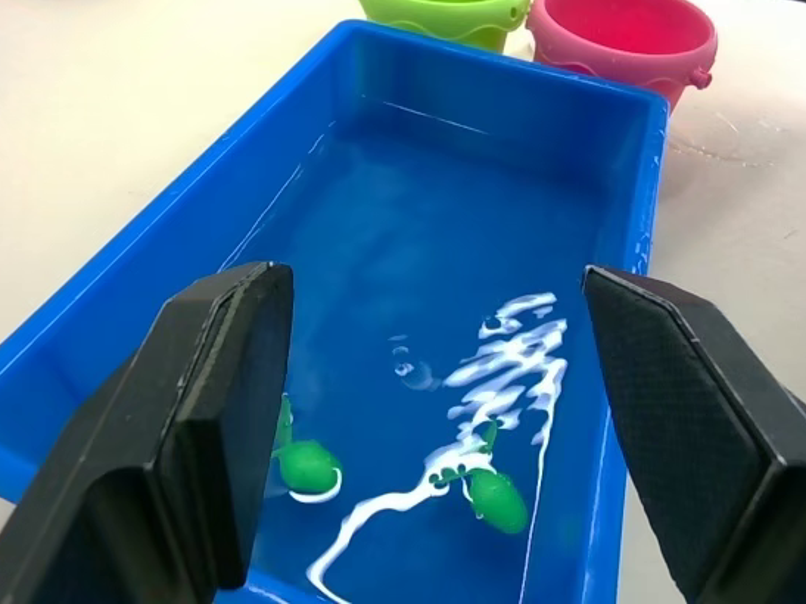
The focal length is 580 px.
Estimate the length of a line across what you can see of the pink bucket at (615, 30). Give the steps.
True span: about 10.7 cm
Opposite edges: (534, 3), (713, 63)
Apparent span = sqrt((713 - 534)^2 + (63 - 3)^2) = 189 px
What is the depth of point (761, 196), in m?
0.372
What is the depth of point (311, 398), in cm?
22.9
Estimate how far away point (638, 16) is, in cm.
39.1
